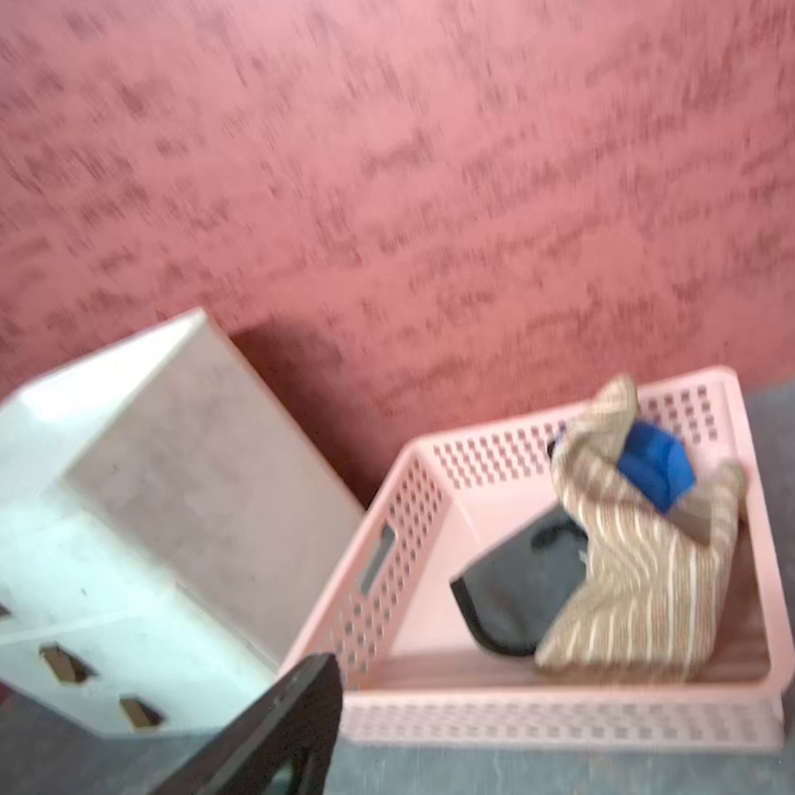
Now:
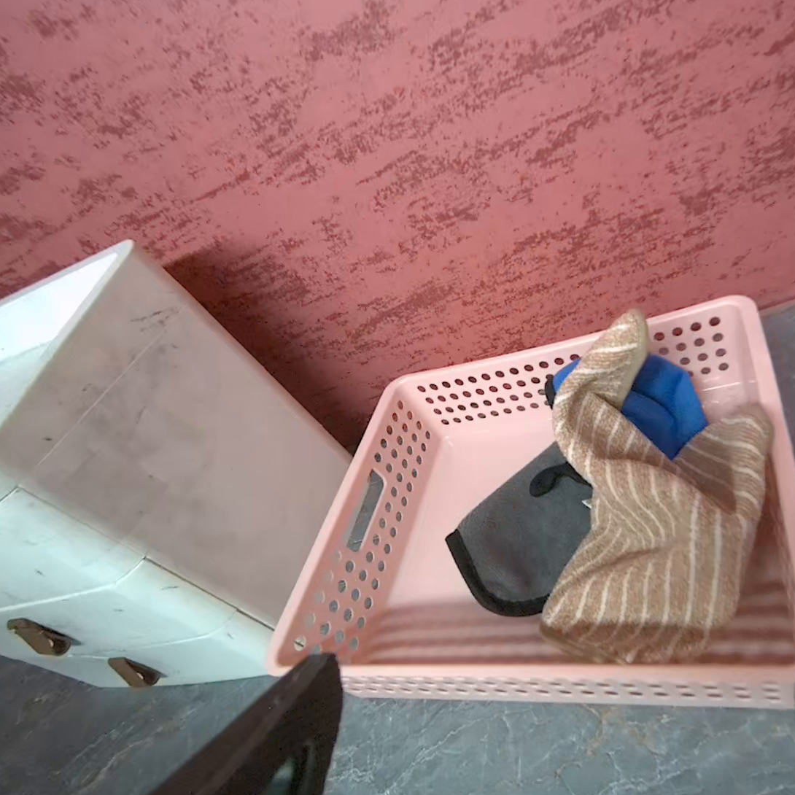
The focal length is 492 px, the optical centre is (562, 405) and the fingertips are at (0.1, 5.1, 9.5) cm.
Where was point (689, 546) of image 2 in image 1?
[668, 578]
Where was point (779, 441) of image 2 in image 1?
[753, 490]
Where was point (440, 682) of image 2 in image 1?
[438, 713]
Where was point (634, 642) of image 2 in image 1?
[620, 676]
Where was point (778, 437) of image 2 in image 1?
[752, 487]
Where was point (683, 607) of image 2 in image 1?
[664, 642]
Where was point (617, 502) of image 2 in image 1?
[607, 545]
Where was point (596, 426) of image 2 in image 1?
[591, 477]
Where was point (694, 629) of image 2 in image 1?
[675, 665]
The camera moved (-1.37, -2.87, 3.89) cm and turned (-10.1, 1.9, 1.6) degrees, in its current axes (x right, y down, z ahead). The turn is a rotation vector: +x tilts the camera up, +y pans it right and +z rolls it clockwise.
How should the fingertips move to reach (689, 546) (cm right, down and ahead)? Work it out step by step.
In image 1: (668, 578)
Lens distortion: small
Corrected for the turn = (668, 578) rotated by (10.1, -1.9, -1.6) degrees = (650, 482)
Parallax in y = 482 - 546 = -64 px
Pixels from centre = 482 - 405 = 77 px
Depth = (focal length × move down - pixels from centre × move ahead) / parallax = (492 × (-2.87) - 77 × 3.89) / (-64) = (-1412.04 - 299.53) / (-64) = -1711.57 / (-64) = 26.7 cm
Right of the camera ≈ 6.9 cm
Down from the camera ≈ 7.1 cm
Offset = (right, down, depth) - fingertips = (6.9, 7.1, 26.7) - (0.1, 5.1, 9.5) = (6.8, 2.0, 17.2) cm
Would closing now pinch that exact spot? no
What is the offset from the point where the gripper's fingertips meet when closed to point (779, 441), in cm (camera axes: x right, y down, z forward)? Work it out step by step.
In image 1: (753, 490)
Lens distortion: small
Corrected for the turn = (753, 490) rotated by (10.1, -1.9, -1.6) degrees = (733, 397)
Parallax in x = 733 - 779 = -46 px
Pixels from centre = 733 - 562 = 171 px
Depth = (focal length × move right - pixels from centre × move ahead) / parallax = (492 × (-1.37) - 171 × 3.89) / (-46) = (-674.04 - 665.19) / (-46) = -1339.23 / (-46) = 29.1 cm
Right of the camera = (x - centre x) × depth / focal length = (779 - 562) × 29.1 / 492 = 12.8 cm
Down from the camera = (y - centre y) × depth / focal length = (441 - 405) × 29.1 / 492 = 2.1 cm
Offset = (right, down, depth) - fingertips = (12.8, 2.1, 29.1) - (0.1, 5.1, 9.5) = (12.7, -3.0, 19.6) cm
Would closing now pinch that exact spot? no
